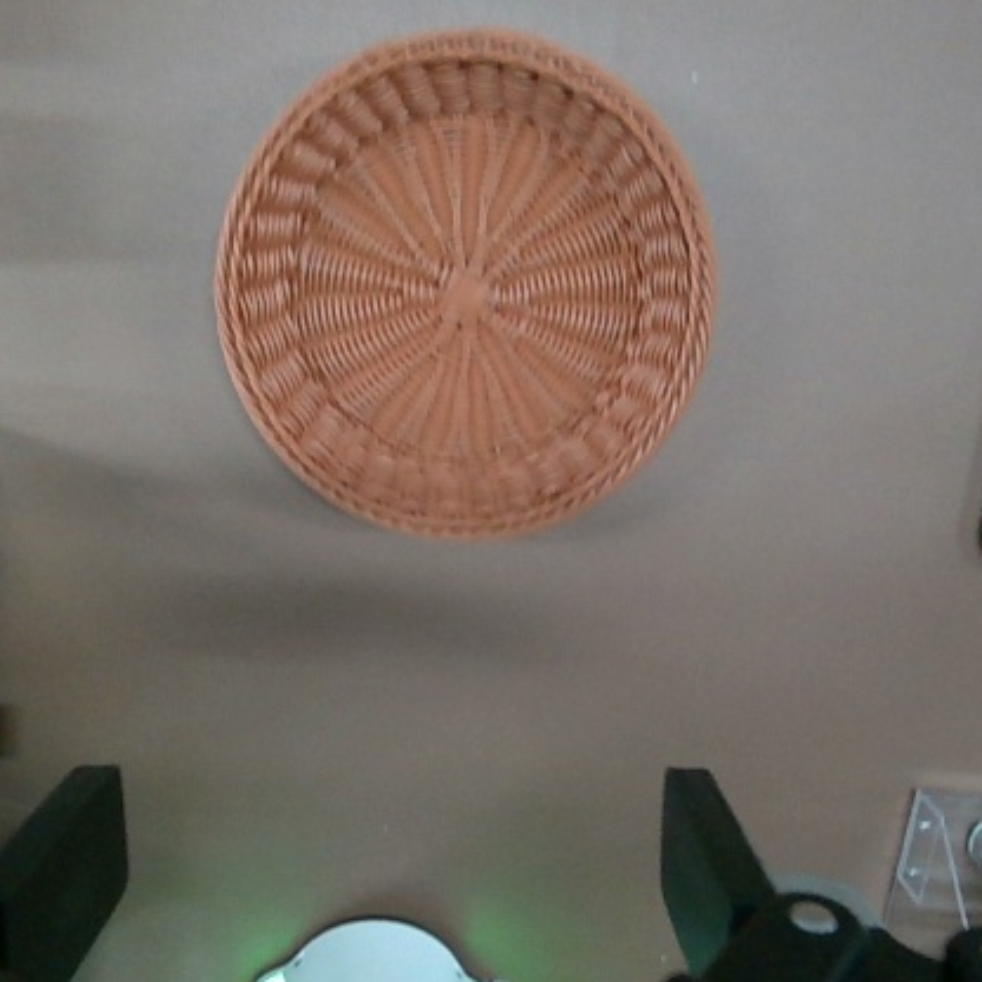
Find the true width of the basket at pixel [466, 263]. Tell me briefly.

Probably around 11.4 in.

